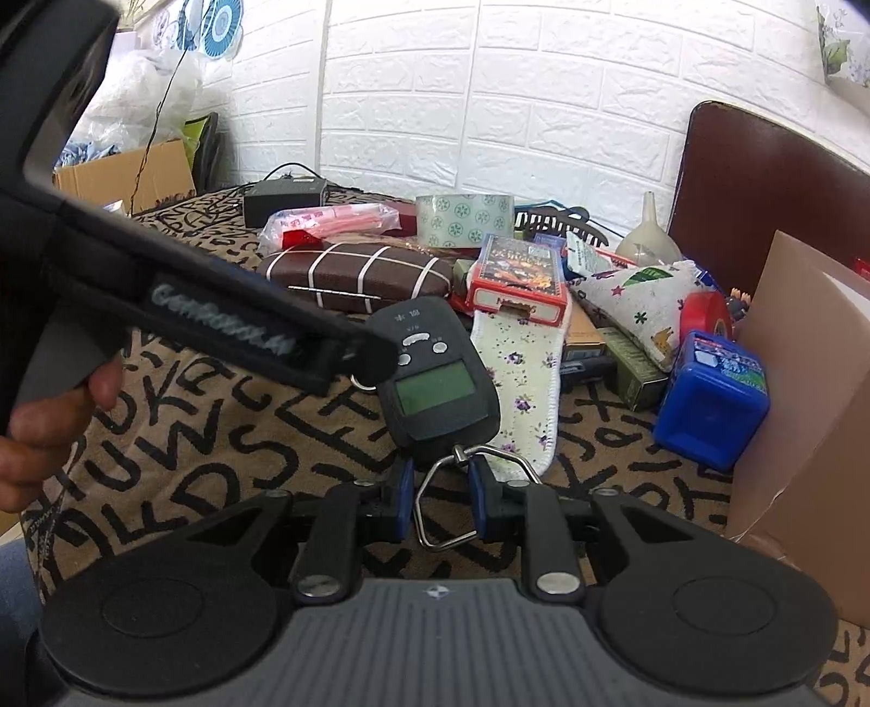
**Question:** Which is further off, the green-patterned tape roll or the black digital scale at pixel (439, 401)?
**Answer:** the green-patterned tape roll

**Question:** What does the green-patterned tape roll measure lengthwise?
**Answer:** 3.0 inches

**Question:** How far is the black digital scale at pixel (439, 401) away from the green-patterned tape roll at pixel (448, 219)?
**Answer:** 7.9 inches

